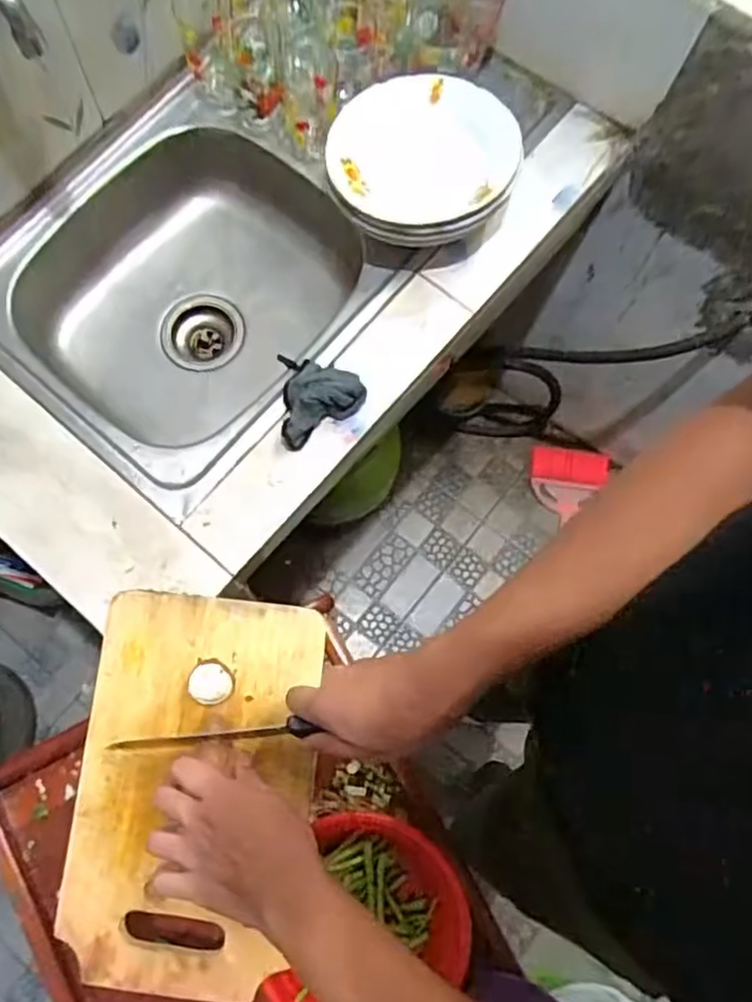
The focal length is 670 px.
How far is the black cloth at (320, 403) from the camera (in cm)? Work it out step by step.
Edges: (292, 359), (292, 451)
Real size ≈ 9.7 cm
Size in pixels = 451 − 359 = 92 px
Distance = focal length × real size / size in pixels = 670 × 9.7 / 92 = 70.6 cm
